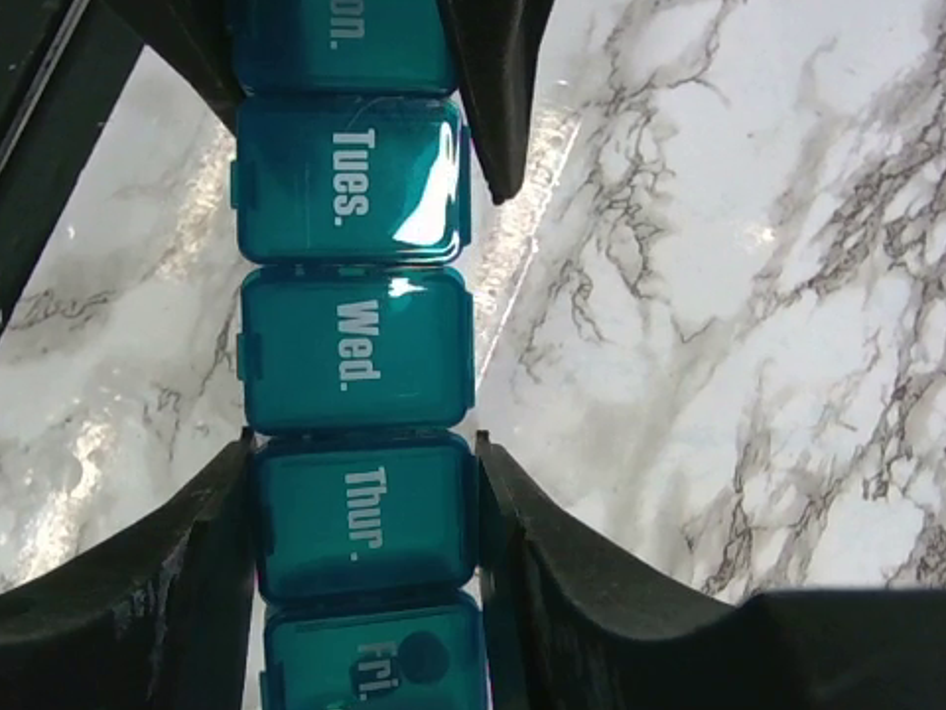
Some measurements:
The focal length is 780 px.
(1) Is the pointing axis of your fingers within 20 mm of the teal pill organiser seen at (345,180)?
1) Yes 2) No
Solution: 2
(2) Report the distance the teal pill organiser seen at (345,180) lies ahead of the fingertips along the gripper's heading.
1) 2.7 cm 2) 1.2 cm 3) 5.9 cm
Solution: 1
